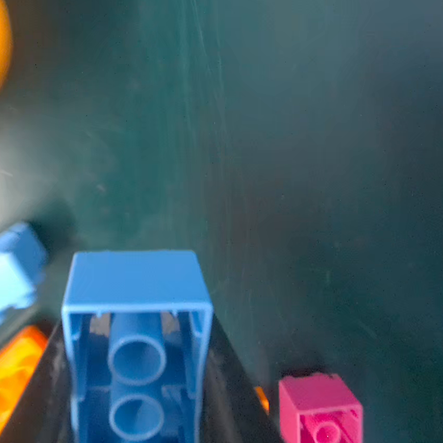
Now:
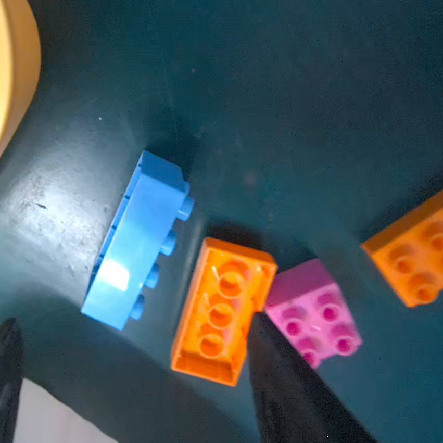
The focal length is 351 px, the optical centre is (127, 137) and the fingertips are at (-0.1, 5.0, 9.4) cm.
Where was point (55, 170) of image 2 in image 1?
out of view
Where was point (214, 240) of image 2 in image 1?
[35, 332]
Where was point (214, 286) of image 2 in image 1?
[8, 372]
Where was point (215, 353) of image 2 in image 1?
out of view
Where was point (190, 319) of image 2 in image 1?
out of view
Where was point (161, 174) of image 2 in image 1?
[23, 253]
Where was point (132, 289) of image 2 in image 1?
out of view
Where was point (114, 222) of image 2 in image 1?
out of view
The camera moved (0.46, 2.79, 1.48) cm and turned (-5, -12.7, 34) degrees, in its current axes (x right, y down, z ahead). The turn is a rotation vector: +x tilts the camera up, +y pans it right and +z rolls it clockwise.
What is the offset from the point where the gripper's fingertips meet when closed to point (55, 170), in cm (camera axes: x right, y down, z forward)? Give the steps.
Same point in image 1: out of view, so can't triangulate
Depth by eye ~ 16.6 cm
Right of the camera = (x - centre x) * depth / focal length = (55 - 127) * 16.6 / 351 = -3.4 cm
Down from the camera = (y - centre y) * depth / focal length = (170 - 137) * 16.6 / 351 = 1.6 cm
Offset = (right, down, depth) - fingertips = (-3.4, 1.6, 16.6) - (-0.1, 5.0, 9.4) = (-3.3, -3.4, 7.2) cm
Would the fingertips close on that exact spot? no
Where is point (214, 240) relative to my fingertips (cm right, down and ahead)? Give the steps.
Same point in image 1: (35, 332)
Lens distortion: small, but non-square pixels can throw off triangulation
Depth by eye ~ 16.2 cm
Right of the camera ~ 4.0 cm
Down from the camera ~ 4.5 cm
Offset = (right, down, depth) - fingertips = (4.0, 4.5, 16.2) - (-0.1, 5.0, 9.4) = (4.1, -0.5, 6.8) cm
Would the fingertips close on that exact spot? no
